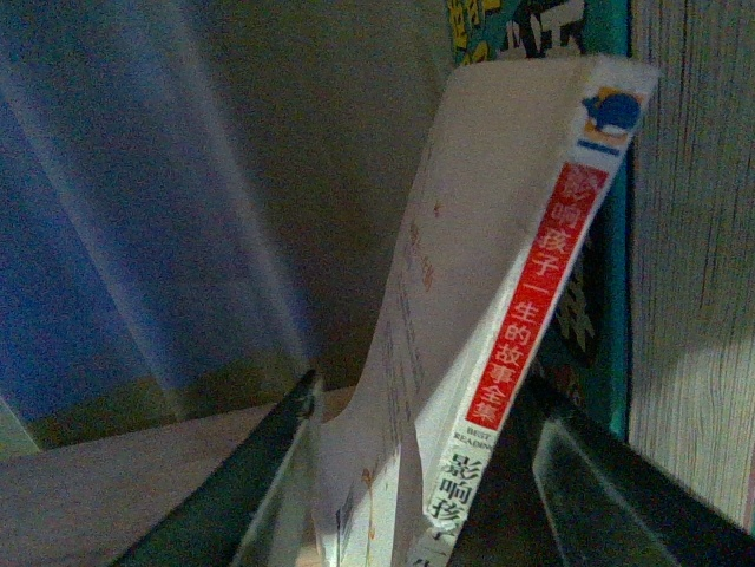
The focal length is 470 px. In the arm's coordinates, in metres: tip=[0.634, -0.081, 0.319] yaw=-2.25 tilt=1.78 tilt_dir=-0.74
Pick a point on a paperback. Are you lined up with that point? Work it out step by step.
Paperback: pixel (472, 331)
Going straight down, the gripper lands at: (418, 389)
Gap right in the image ≈ 0.011 m
Gap up in the image ≈ -0.017 m (measured parallel to the ground, though from here the point appears above the landing spot)
Image right, in the arm's axes = (cos(yaw), sin(yaw)) = (cos(-2.25), sin(-2.25)) = (-0.628, -0.778)
Image up, in the arm's axes = (-sin(yaw), cos(yaw)) = (0.778, -0.628)
Move = gap right × image right + gap up × image up = 0.011 × (-0.628, -0.778) + (-0.017) × (0.778, -0.628) = (-0.020, 0.002) m
Target = tip + move = (0.634, -0.081) + (-0.020, 0.002) = (0.614, -0.079) m
Length of the move = √((-0.020)² + 0.002²) = 0.02010 m
Lined up (within 0.02 m)? 0.02010 ≥ 0.02, so no
